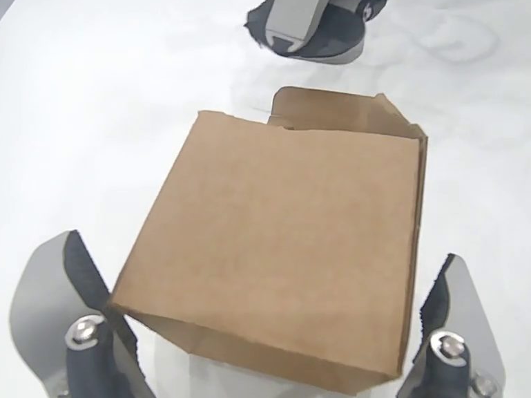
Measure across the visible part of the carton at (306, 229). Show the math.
Actual size ≈ 8.0 cm
Edges: (159, 192), (415, 258)
Size in pixels = √((415 − 159)² + (258 − 192)²) = 264 px
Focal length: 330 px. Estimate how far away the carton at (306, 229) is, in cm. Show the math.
Distance from the camera = focal length × actual size ÷ size in pixels = 330 × 8.0 ÷ 264 = 10.0 cm
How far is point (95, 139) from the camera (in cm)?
24.1
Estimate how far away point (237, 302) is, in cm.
8.7
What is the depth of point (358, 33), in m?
0.156
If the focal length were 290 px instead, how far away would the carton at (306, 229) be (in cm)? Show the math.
Distance from the camera = focal length × actual size ÷ size in pixels = 290 × 8.0 ÷ 264 = 8.8 cm
